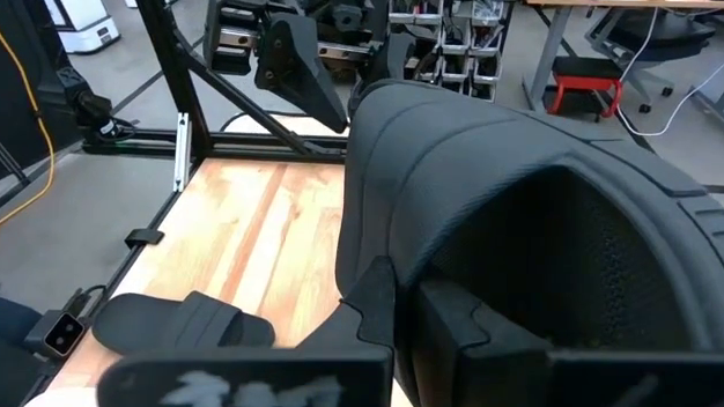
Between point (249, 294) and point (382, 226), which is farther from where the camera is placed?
point (249, 294)

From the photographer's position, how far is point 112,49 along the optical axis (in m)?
3.565

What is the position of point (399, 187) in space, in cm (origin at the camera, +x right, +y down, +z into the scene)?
(1.1, -0.4, 10.8)

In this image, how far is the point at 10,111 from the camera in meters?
2.023

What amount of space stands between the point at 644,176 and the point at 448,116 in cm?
5.5

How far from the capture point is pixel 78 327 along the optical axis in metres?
0.492

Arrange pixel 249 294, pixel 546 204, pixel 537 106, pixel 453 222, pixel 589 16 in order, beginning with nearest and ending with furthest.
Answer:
pixel 453 222 → pixel 546 204 → pixel 249 294 → pixel 537 106 → pixel 589 16

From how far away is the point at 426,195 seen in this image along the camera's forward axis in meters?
0.096

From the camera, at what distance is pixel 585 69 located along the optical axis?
90.17 inches

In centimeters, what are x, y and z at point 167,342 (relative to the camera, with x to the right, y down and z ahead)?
(-22.7, 16.2, 43.3)

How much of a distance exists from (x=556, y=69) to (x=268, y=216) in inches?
90.49

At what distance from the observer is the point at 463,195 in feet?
0.289

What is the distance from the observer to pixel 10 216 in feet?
6.235

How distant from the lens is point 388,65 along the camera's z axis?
0.283 m

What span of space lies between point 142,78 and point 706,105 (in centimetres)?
411.3

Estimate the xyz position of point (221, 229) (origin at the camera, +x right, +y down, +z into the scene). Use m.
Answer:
(-0.242, 0.045, 0.647)

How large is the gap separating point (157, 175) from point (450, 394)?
2396 millimetres

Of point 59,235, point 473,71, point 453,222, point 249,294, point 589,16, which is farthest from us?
point 589,16

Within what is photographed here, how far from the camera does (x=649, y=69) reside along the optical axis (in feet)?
8.806

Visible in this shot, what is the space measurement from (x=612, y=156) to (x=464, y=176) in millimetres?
40

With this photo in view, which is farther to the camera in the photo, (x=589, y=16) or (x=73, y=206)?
(x=589, y=16)

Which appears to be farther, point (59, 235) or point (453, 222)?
point (59, 235)

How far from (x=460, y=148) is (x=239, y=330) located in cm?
44.8
